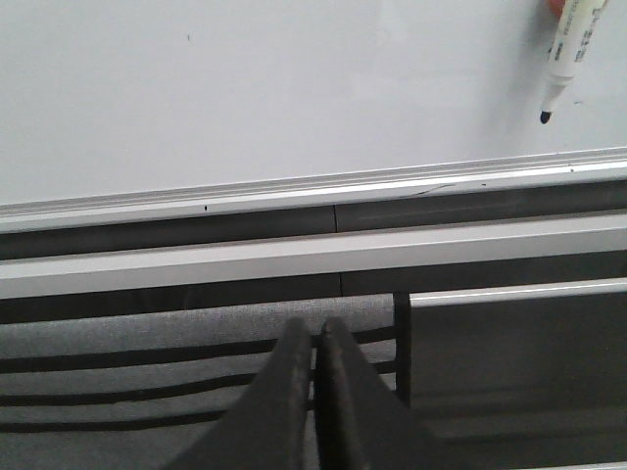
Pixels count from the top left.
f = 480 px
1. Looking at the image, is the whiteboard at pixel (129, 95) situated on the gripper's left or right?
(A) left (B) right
(A) left
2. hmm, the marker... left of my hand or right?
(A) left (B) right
(B) right
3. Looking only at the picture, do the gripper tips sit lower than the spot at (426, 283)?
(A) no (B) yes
(B) yes
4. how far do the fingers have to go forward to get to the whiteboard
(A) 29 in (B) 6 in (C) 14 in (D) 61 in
(B) 6 in
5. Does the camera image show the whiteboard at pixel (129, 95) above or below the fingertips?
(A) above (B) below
(A) above
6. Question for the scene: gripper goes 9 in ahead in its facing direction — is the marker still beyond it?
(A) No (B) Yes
(A) No
